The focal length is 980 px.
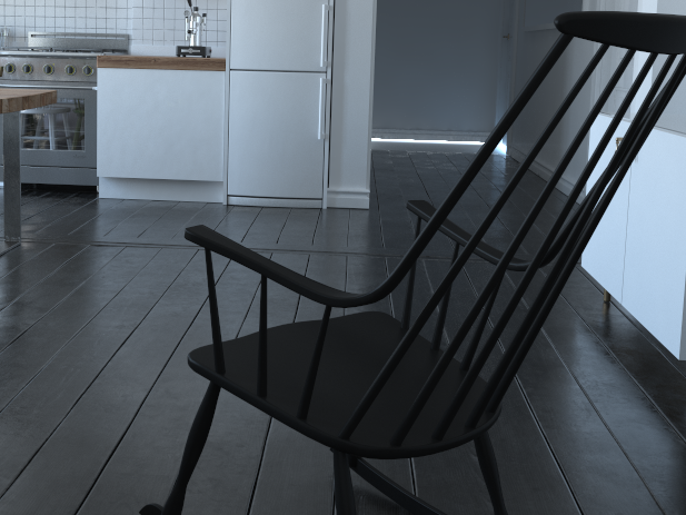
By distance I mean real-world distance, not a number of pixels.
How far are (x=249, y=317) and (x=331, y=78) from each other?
9.33 feet

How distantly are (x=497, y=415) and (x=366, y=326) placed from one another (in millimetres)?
376

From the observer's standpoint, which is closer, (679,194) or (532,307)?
(532,307)

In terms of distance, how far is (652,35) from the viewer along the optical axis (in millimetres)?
1264

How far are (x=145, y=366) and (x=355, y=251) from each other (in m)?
1.89

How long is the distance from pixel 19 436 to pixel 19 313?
1.12 meters

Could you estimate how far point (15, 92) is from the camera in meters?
4.37

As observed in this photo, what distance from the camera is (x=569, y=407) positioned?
2.76 m

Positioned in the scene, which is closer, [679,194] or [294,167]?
[679,194]

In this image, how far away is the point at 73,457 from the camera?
7.42 ft

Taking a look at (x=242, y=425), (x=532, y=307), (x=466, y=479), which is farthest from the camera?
(x=242, y=425)

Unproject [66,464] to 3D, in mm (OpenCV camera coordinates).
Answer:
(-628, 467, 2226)

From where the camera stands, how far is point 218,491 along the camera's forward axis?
2145mm

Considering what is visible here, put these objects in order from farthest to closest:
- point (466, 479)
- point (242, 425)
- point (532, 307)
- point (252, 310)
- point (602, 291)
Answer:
point (602, 291) > point (252, 310) > point (242, 425) > point (466, 479) > point (532, 307)

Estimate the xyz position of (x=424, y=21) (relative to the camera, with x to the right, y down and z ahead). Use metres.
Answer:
(0.87, -2.52, 10.39)

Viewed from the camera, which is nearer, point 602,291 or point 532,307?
point 532,307

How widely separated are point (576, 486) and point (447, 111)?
8.59 m

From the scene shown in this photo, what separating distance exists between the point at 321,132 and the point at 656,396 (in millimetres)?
3239

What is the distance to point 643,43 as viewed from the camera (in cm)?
127

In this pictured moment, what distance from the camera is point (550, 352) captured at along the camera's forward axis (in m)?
3.25

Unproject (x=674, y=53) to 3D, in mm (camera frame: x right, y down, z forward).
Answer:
(441, -273, 1324)

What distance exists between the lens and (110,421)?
8.17ft

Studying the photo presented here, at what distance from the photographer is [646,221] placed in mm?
3136
